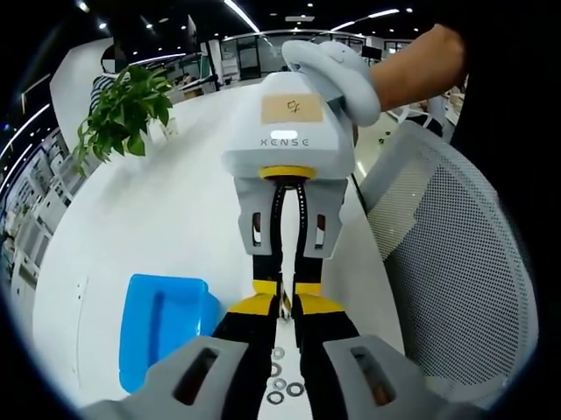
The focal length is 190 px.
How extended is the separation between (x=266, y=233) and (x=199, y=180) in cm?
30.7

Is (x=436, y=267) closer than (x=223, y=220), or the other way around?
(x=436, y=267)

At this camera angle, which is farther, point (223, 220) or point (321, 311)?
point (223, 220)

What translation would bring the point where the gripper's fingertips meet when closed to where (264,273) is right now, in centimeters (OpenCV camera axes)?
(-2.0, -0.8, 2.8)

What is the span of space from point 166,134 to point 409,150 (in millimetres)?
729

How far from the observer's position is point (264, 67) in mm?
4369

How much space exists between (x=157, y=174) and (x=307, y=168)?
0.513 metres

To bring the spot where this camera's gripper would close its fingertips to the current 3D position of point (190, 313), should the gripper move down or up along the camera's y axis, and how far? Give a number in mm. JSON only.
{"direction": "down", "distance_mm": 74}

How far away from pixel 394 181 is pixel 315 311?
0.263 metres

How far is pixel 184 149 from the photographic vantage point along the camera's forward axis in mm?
509

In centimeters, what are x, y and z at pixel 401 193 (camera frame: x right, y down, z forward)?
(18.5, -2.7, 25.0)

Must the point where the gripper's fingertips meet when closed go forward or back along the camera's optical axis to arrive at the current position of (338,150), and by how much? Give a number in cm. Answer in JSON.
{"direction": "back", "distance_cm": 4.8}

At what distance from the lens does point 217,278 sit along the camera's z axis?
0.742ft

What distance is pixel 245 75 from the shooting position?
4.534m

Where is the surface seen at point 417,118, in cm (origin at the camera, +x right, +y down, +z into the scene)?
(146.4, -101.4, 144.9)

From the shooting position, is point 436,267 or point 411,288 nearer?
point 436,267

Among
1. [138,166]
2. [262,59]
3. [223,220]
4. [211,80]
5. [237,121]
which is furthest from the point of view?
[262,59]

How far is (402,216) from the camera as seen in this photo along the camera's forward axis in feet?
0.808

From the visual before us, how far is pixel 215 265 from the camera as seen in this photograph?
0.240m

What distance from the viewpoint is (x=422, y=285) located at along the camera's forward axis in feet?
0.604

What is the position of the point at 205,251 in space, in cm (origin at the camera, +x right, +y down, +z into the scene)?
(-11.8, 6.1, 25.6)

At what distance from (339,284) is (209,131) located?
2.056 ft

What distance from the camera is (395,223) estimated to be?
0.260 metres

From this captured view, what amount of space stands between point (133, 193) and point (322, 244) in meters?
0.505

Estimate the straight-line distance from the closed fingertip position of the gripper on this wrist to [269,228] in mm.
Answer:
54

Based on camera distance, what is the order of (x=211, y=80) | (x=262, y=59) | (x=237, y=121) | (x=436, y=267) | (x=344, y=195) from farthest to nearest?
1. (x=262, y=59)
2. (x=211, y=80)
3. (x=436, y=267)
4. (x=344, y=195)
5. (x=237, y=121)

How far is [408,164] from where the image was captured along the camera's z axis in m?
0.232
